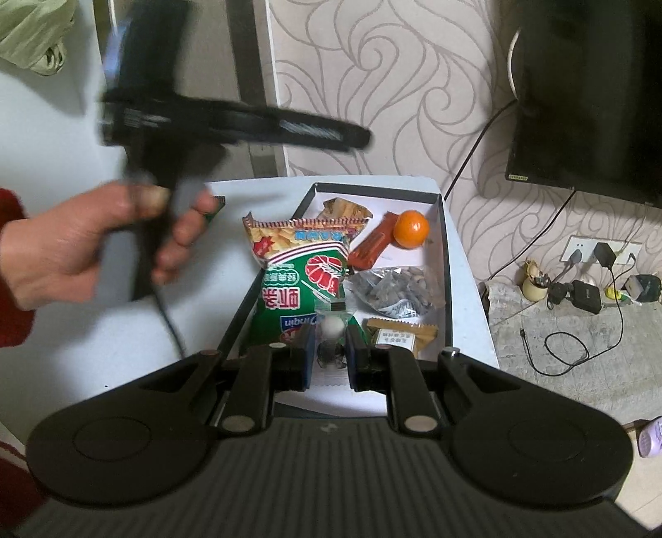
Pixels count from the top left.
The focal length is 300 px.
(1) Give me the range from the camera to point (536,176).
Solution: It's 488 mm away.
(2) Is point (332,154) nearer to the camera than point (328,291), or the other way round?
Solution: That's point (328,291).
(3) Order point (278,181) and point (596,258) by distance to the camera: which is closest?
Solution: It's point (278,181).
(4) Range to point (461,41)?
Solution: It's 424 mm away.
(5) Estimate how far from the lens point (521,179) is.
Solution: I'd say 498 mm.
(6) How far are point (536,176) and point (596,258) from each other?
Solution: My estimate is 443 mm.
